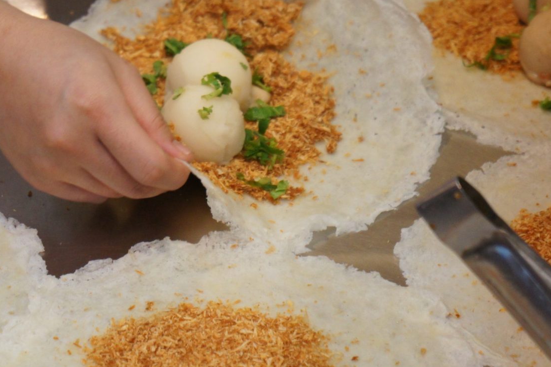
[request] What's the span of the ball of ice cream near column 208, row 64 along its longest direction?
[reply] about 44 mm
